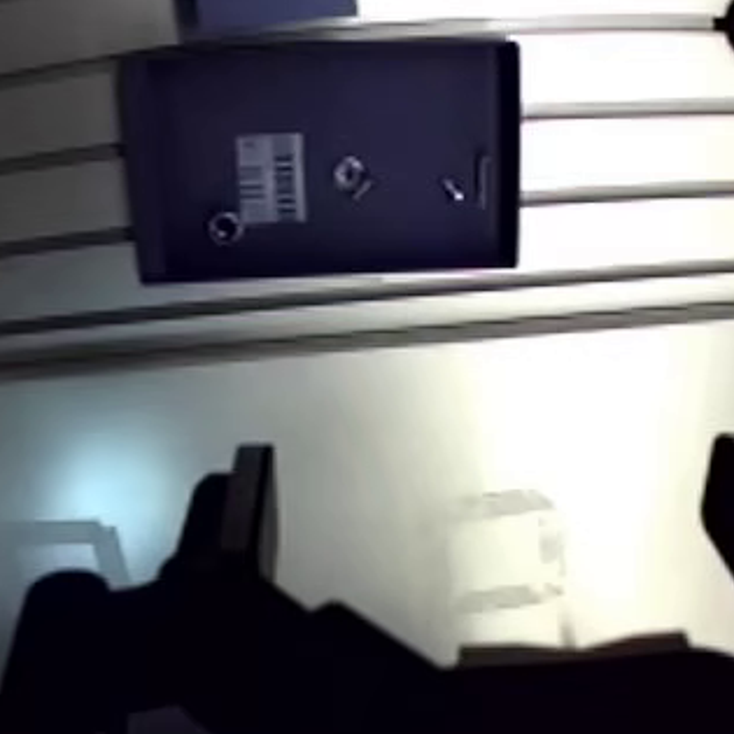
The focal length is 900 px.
> Exceeds 9.3cm in width: the dark rectangular tray? (yes/no)
Yes.
> From the image, estimate how long the dark rectangular tray really is.
21.1cm.
> Work out how far the tiny metal bolt is from the camera's viewpoint.
48.7cm.
> Not the pixel distance, the real one: how far is the tiny metal bolt at (348, 175) from the dark rectangular tray at (404, 110)?
4.8cm.
